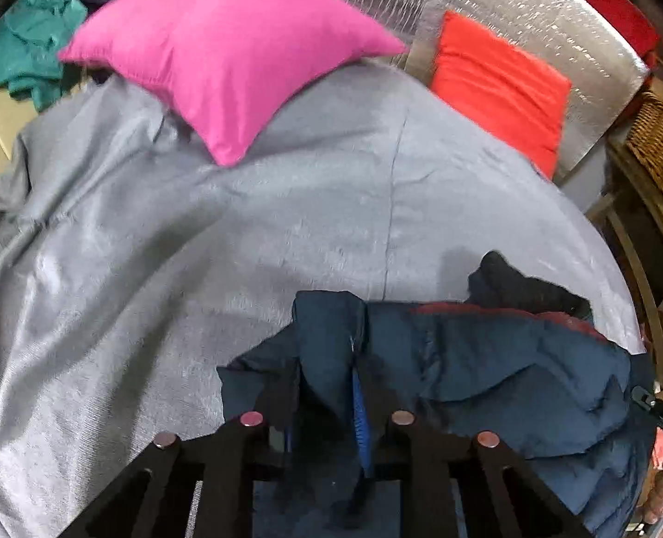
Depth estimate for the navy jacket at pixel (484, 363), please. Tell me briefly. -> Depth: 13.4 centimetres.
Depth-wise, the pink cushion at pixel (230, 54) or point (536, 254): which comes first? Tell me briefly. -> The pink cushion at pixel (230, 54), by the look of it.
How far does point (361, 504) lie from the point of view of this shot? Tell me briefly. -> Point (361, 504) sits about 9.4 centimetres away.
